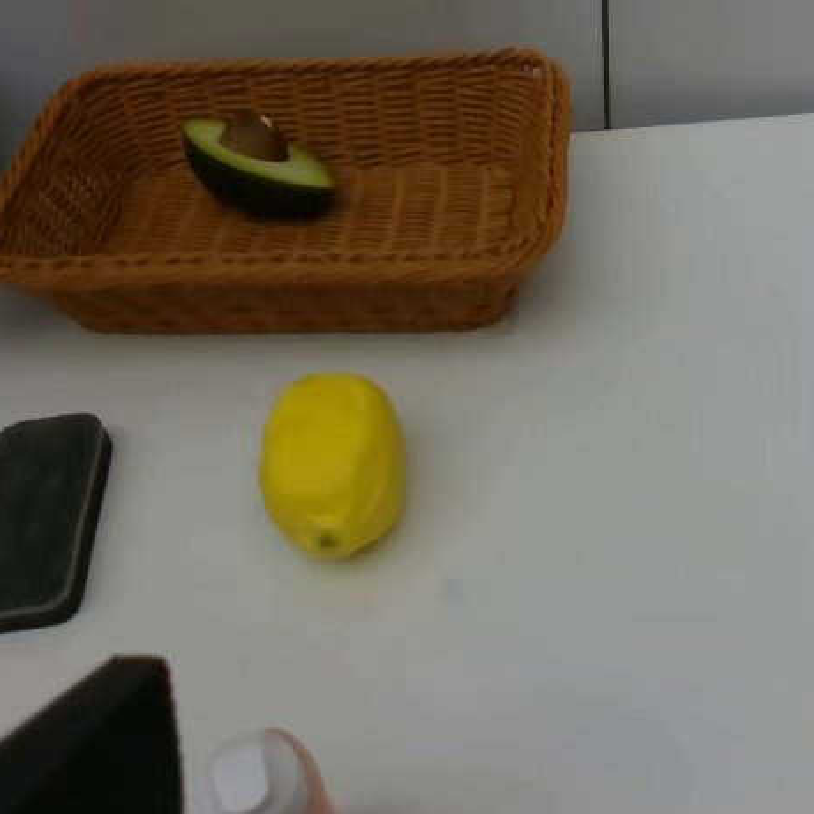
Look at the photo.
Question: How far ahead along the tool axis is the eraser at (34, 523) from the TCP?
1) 12.1 in
2) 22.0 in
Answer: 1

Question: If I wanted my jaws lined up with the lemon at (332, 463), how far would I slide sideways?
1) left: 3.0 in
2) right: 3.0 in
Answer: 1

Question: Is it a move to the right to line the TCP up with the orange basket at (308, 304)?
1) No
2) Yes
Answer: 1

Question: Is the eraser at (34, 523) sitting left or right of the fingertips?
1) left
2) right
Answer: 1

Question: Quick check: fingertips to the orange basket at (308, 304), along the approach axis, how far?
1) 15.9 in
2) 51.2 in
3) 28.5 in
4) 8.9 in
Answer: 1

Question: How far forward is the lemon at (332, 463), measured from the fingertips along where the gripper points?
1) 5.2 in
2) 11.3 in
Answer: 2

